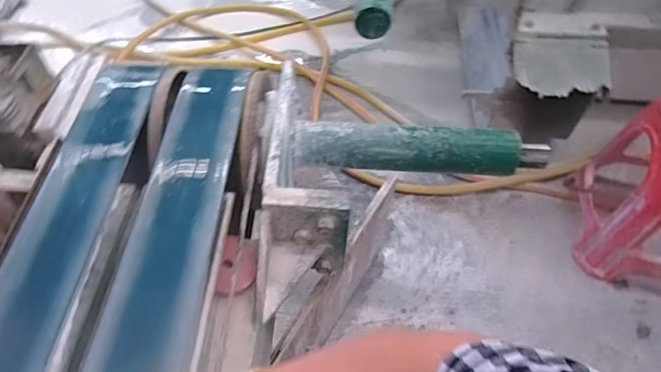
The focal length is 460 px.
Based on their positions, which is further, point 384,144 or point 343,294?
point 343,294

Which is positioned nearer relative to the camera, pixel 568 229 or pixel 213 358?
pixel 213 358

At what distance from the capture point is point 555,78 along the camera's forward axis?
4.667 feet

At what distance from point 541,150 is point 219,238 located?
1.996 feet

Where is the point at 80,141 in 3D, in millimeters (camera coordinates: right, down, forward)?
(-400, -72, 698)

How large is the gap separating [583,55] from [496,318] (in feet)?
2.63

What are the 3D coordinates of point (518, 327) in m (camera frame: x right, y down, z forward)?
(0.523, 0.397, 1.383)

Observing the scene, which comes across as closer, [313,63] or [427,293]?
[427,293]

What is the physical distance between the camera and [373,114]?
1.80 meters

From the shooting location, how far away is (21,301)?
1.810 feet

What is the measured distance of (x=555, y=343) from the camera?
1355mm

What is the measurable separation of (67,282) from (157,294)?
4.84 inches

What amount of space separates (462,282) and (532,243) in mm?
261

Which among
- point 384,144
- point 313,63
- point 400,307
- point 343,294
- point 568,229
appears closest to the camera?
point 384,144

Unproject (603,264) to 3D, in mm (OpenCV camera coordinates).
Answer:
(774, 222, 1426)

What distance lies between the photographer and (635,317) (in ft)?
4.59

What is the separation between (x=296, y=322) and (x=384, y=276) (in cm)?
57.5

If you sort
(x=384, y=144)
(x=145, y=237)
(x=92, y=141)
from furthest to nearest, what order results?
1. (x=384, y=144)
2. (x=92, y=141)
3. (x=145, y=237)

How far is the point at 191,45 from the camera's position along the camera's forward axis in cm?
202.8

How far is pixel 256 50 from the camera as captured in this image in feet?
6.72

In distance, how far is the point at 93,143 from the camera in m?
0.69

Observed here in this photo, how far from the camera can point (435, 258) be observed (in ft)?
4.87

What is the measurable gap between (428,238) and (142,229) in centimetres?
107.6
